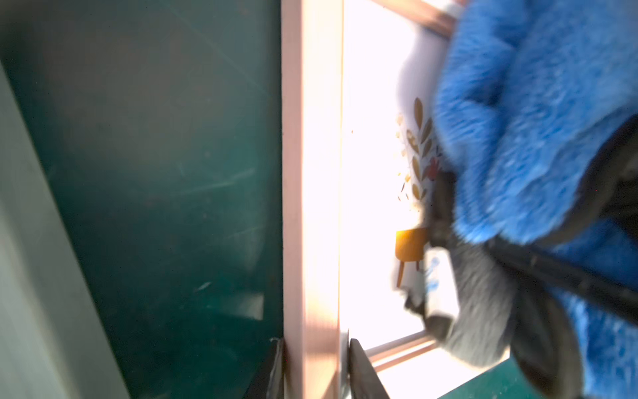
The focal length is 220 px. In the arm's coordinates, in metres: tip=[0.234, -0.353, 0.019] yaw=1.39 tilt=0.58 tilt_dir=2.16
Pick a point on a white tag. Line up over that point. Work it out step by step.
White tag: at (442, 294)
Where the gripper would land: (316, 332)
Error right in the picture ≈ 0.046 m
Error up in the picture ≈ 0.017 m
Picture right, in the arm's axes = (cos(yaw), sin(yaw)) = (cos(1.39), sin(1.39)) = (0.180, 0.984)
Picture up, in the arm's axes = (-sin(yaw), cos(yaw)) = (-0.984, 0.180)
Move = error right × picture right + error up × picture up = 0.046 × (0.180, 0.984) + 0.017 × (-0.984, 0.180) = (-0.008, 0.048) m
Target = tip + move = (0.234, -0.353) + (-0.008, 0.048) = (0.226, -0.305) m
Length of the move = √((-0.008)² + 0.048²) = 0.049 m
Lined up before moving (within 0.02 m)? 0.049 ≥ 0.02, so no
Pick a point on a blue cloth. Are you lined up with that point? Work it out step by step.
Blue cloth: at (537, 92)
Where the gripper would land: (316, 332)
Error right in the picture ≈ 0.050 m
Error up in the picture ≈ 0.084 m
Picture right, in the arm's axes = (cos(yaw), sin(yaw)) = (cos(1.39), sin(1.39)) = (0.180, 0.984)
Picture up, in the arm's axes = (-sin(yaw), cos(yaw)) = (-0.984, 0.180)
Move = error right × picture right + error up × picture up = 0.050 × (0.180, 0.984) + 0.084 × (-0.984, 0.180) = (-0.074, 0.064) m
Target = tip + move = (0.234, -0.353) + (-0.074, 0.064) = (0.160, -0.289) m
Length of the move = √((-0.074)² + 0.064²) = 0.098 m
Lined up (within 0.02 m)? 0.098 ≥ 0.02, so no
